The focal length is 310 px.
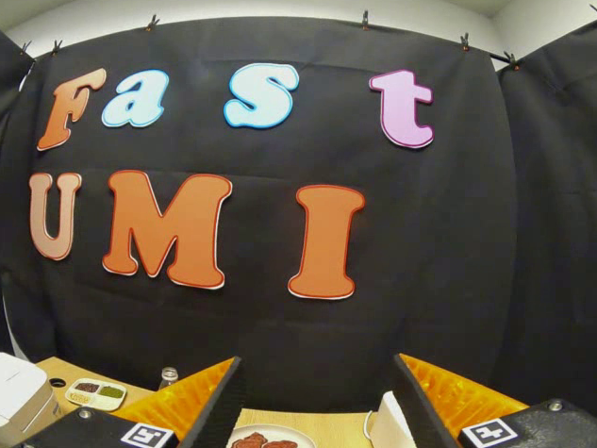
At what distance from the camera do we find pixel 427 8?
3.509 ft

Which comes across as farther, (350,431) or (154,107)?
(154,107)

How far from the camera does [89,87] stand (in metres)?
0.69

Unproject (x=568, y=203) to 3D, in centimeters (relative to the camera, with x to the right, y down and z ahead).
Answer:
(69.4, -6.4, 54.7)

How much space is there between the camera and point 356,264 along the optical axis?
0.69 metres

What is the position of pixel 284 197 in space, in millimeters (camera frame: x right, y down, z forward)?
(-33, -70, 700)

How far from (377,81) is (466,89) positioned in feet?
1.03

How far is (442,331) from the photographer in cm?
67.8

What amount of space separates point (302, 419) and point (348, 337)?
0.873 feet

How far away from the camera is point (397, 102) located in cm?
74.2

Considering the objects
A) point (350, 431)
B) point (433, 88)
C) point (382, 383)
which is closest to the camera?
point (350, 431)

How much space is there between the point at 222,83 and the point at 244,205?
38.8 centimetres

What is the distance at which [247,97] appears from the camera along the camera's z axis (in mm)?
723

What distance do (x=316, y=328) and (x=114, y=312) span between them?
533 mm

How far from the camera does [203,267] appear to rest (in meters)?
0.68

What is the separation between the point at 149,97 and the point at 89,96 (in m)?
0.24

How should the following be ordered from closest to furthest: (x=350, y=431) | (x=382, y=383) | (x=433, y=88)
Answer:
(x=350, y=431) → (x=382, y=383) → (x=433, y=88)

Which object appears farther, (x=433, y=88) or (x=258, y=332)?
(x=433, y=88)

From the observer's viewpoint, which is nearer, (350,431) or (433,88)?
(350,431)

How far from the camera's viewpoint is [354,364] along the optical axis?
2.173ft

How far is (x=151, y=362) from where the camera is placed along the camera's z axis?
0.66 meters

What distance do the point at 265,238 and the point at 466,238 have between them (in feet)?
1.70

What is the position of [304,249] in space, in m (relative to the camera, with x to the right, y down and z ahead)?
(0.013, 0.066, 0.689)
